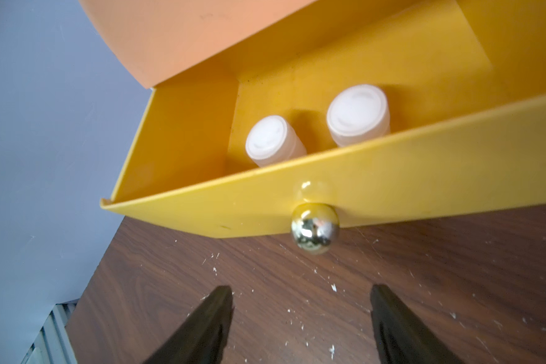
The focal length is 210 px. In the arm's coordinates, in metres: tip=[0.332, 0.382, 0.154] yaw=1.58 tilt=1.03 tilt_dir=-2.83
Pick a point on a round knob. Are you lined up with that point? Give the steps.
Round knob: pixel (314, 218)
Going straight down, the gripper lands at: (353, 300)
Error right in the picture ~ 0.018 m (measured parallel to the ground, though from here the point appears left of the landing spot)
Error up in the picture ~ 0.027 m
Picture right, in the arm's axes = (cos(yaw), sin(yaw)) = (cos(1.58), sin(1.58)) = (-0.009, 1.000)
Picture up, in the arm's axes = (-sin(yaw), cos(yaw)) = (-1.000, -0.009)
Move = error right * picture right + error up * picture up = 0.018 * (-0.009, 1.000) + 0.027 * (-1.000, -0.009) = (-0.027, 0.018) m
Goal = tip + move = (0.332, 0.382) + (-0.027, 0.018) = (0.305, 0.400) m
Length of the move = sqrt((-0.027)**2 + 0.018**2) = 0.032 m
Lined up (within 0.02 m)? 0.032 >= 0.02, so no
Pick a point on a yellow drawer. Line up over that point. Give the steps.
Yellow drawer: pixel (471, 60)
Going straight down, the gripper lands at: (353, 300)
Error right in the picture ~ 0.108 m
Error up in the picture ~ 0.118 m
Picture right, in the arm's axes = (cos(yaw), sin(yaw)) = (cos(1.58), sin(1.58)) = (-0.009, 1.000)
Picture up, in the arm's axes = (-sin(yaw), cos(yaw)) = (-1.000, -0.009)
Move = error right * picture right + error up * picture up = 0.108 * (-0.009, 1.000) + 0.118 * (-1.000, -0.009) = (-0.119, 0.107) m
Goal = tip + move = (0.332, 0.382) + (-0.119, 0.107) = (0.213, 0.489) m
Length of the move = sqrt((-0.119)**2 + 0.107**2) = 0.160 m
Lined up before moving (within 0.02 m)? 0.160 >= 0.02, so no
